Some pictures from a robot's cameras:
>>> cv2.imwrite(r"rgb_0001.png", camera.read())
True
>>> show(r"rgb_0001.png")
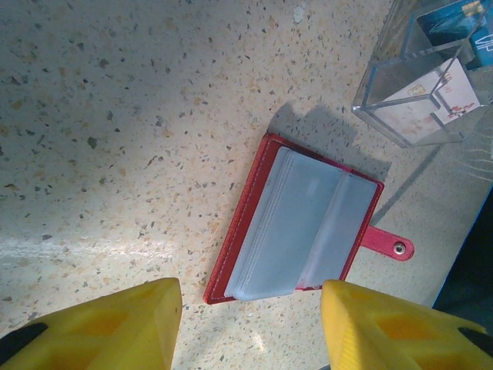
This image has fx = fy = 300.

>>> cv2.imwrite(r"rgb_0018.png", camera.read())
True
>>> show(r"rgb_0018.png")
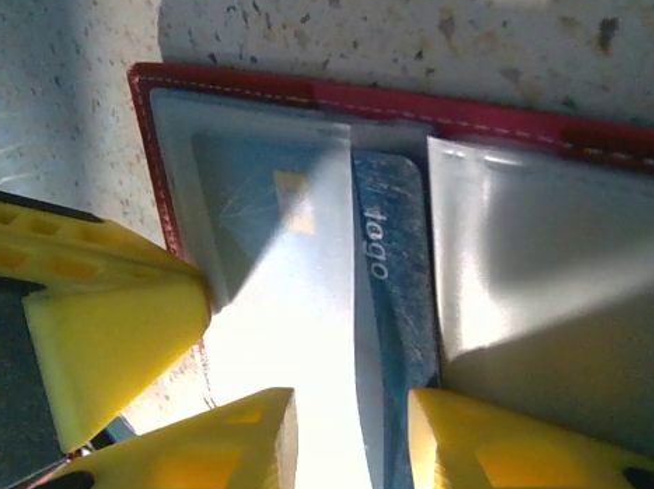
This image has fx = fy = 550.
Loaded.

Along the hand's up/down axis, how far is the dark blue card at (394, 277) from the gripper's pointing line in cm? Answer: up 2.4 centimeters
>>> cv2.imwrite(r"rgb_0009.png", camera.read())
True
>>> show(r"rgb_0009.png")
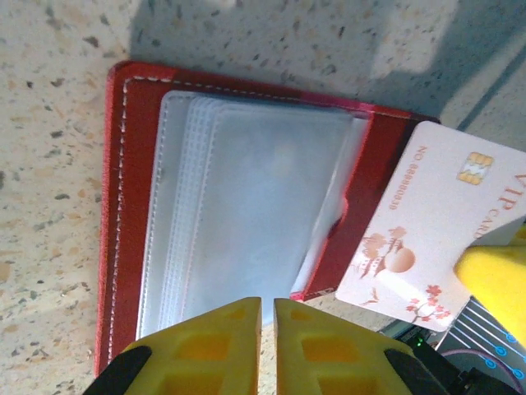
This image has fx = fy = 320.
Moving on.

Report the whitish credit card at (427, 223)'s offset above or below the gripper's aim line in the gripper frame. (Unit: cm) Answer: up 0.4 centimeters
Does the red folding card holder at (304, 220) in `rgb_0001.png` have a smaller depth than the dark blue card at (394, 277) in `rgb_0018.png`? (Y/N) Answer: N
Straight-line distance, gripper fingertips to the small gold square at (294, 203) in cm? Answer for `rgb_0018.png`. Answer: ~3.8 centimeters
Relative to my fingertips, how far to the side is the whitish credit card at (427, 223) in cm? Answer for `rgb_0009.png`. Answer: right 6.5 centimeters
